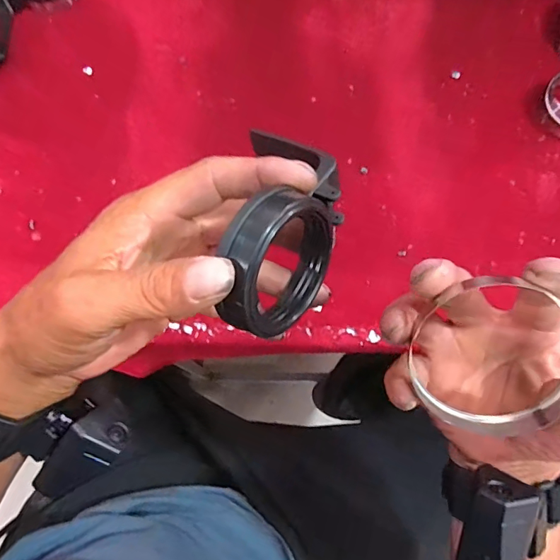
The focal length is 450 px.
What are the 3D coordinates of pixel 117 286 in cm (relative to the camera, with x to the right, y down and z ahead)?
(-6.4, 0.3, 17.6)

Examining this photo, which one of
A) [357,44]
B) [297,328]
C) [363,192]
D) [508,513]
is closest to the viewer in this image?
[508,513]

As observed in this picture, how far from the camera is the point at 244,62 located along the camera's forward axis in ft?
1.62

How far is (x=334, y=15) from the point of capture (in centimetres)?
50.7

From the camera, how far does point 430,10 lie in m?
0.52

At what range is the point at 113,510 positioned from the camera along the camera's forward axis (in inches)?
15.78

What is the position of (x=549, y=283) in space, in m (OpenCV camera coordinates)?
(0.109, 0.001, 0.181)

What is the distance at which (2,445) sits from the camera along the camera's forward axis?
237mm

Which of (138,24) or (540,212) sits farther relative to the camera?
(138,24)

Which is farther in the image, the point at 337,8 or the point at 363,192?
the point at 337,8

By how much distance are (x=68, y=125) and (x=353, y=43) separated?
32.2 centimetres

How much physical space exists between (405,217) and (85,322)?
34.6 cm

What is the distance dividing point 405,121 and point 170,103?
25.4 cm

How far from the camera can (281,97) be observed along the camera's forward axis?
1.589 ft

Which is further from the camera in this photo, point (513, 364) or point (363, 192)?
point (363, 192)

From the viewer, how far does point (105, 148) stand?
0.45 metres

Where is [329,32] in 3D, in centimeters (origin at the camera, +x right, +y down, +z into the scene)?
(5.6, -27.8, 50.2)

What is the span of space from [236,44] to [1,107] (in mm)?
257

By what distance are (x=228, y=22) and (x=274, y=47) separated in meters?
0.07

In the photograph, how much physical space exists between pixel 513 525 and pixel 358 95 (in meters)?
0.42

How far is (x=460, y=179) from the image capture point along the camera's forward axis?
0.46 meters

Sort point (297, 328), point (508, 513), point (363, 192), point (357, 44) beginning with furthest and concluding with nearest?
point (357, 44) > point (363, 192) > point (297, 328) > point (508, 513)

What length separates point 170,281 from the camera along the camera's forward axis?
0.18 m
